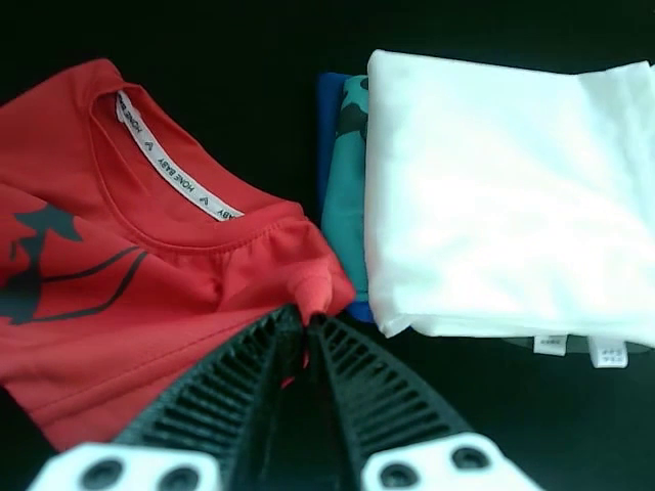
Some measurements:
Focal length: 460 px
The camera sees the red shirt near (134, 297) at a depth of 22.2 centimeters.
The camera sees pixel (53, 265) at a depth of 22.0 centimeters.
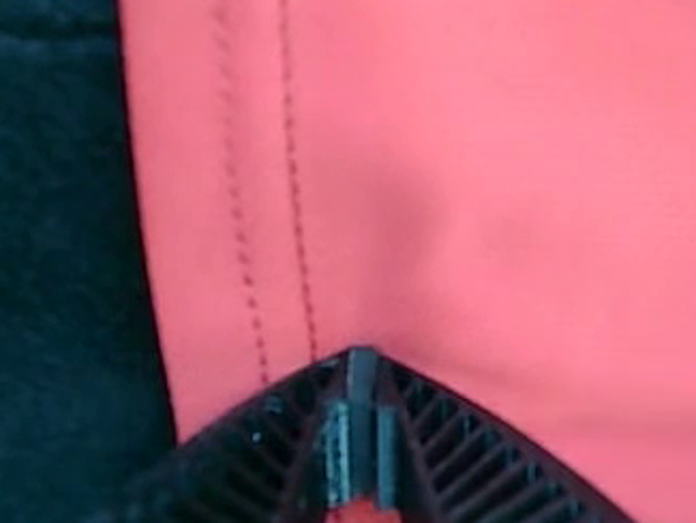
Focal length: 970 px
The camera sees pixel (667, 232) at a depth of 13.5 centimeters.
The camera sees the red shirt near (647, 142) at a depth of 13.0 centimeters.
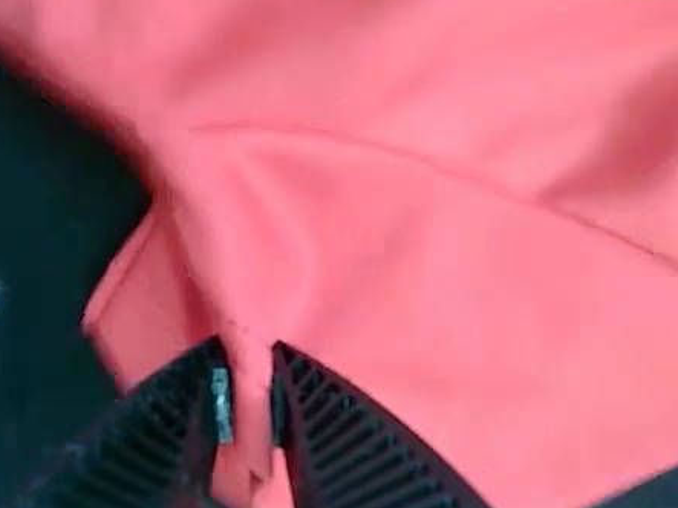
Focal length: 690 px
The camera sees the red shirt near (453, 222) at a depth of 16.1 centimeters.
The camera sees pixel (19, 467) at a depth of 17.6 centimeters.
